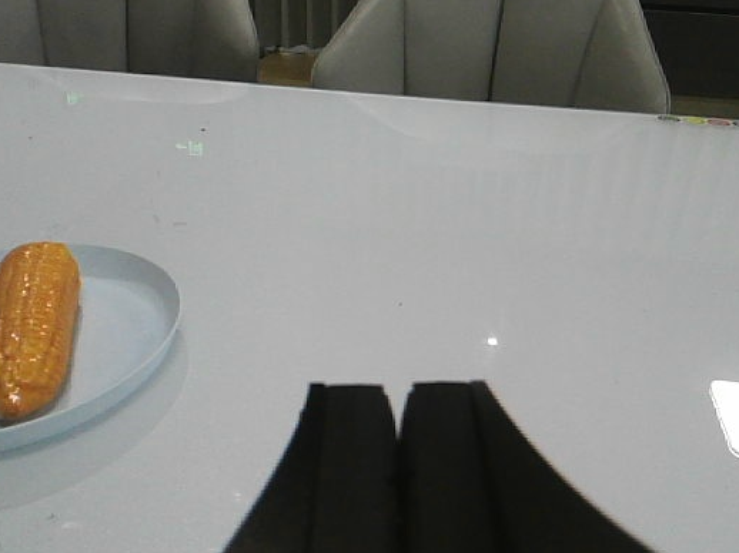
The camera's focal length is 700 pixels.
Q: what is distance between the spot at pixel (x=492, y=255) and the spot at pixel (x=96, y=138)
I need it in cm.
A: 42.6 cm
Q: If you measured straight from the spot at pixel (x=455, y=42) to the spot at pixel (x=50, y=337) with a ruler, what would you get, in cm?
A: 77.1 cm
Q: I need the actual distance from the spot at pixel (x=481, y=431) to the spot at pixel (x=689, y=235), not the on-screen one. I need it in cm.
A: 52.4 cm
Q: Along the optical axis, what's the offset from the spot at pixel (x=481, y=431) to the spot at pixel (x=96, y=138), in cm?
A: 60.8 cm
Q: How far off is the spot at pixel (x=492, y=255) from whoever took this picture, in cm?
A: 52.1 cm
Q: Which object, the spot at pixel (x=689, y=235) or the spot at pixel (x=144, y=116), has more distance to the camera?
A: The spot at pixel (x=144, y=116)
